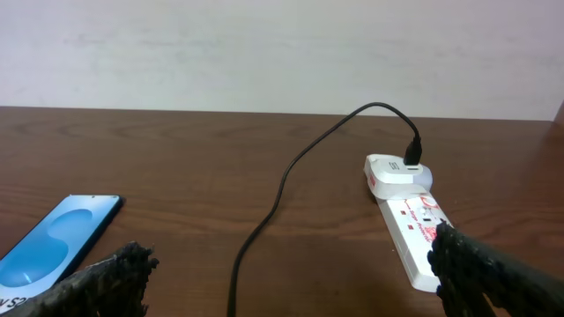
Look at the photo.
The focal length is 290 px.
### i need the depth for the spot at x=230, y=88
0.587 meters.

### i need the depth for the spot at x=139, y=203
0.364 meters.

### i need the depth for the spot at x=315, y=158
0.466 meters.

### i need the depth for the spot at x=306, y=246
0.308 meters.

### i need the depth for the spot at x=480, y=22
0.504 meters.

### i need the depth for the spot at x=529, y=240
0.318 meters.

